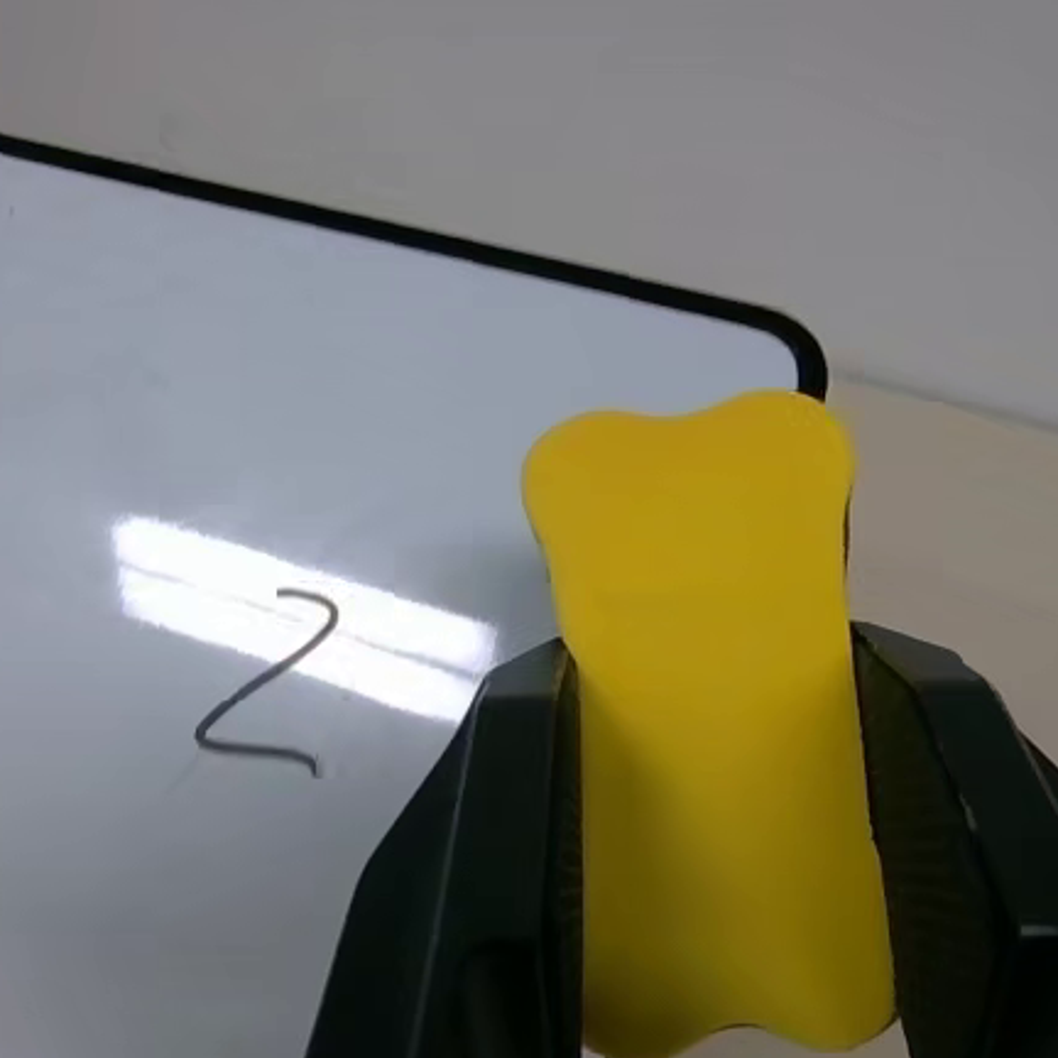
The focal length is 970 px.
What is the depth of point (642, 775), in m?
0.09
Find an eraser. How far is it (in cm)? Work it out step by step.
Pixel: (709, 731)
Opposite edges: (683, 415), (731, 1028)
Apparent size = √((731 − 683)² + (1028 − 415)²) = 615 px
True size ≈ 6.2 cm
Depth = focal length × true size / apparent size = 970 × 6.2 / 615 = 9.8 cm
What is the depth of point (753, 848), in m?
0.09
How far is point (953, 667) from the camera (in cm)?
8.7
